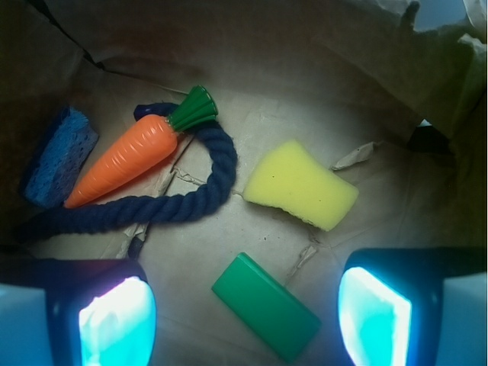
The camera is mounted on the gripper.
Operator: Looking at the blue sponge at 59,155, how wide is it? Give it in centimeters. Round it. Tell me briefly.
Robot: 3 centimeters, roughly.
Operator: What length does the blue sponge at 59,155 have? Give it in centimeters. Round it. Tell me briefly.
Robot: Estimated 7 centimeters.
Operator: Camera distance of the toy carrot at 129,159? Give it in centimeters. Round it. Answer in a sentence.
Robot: The camera is 16 centimeters from the toy carrot at 129,159.
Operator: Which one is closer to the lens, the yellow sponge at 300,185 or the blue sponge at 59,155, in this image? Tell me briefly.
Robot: Looks like the yellow sponge.
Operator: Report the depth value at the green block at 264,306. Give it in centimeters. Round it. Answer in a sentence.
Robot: It's 14 centimeters away.
